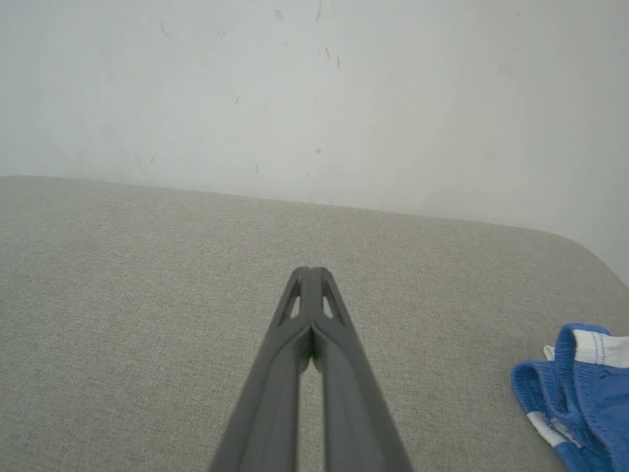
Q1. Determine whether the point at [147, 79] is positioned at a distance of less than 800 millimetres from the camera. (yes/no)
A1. yes

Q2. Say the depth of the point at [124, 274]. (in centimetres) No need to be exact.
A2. It's about 32 centimetres away.

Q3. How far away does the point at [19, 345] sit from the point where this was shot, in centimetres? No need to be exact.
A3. Its depth is about 26 centimetres.

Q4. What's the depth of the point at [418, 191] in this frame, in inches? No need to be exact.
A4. The camera is 25 inches from the point at [418, 191].

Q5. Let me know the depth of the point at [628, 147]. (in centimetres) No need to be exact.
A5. About 52 centimetres from the camera.

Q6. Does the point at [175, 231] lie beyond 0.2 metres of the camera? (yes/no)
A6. yes

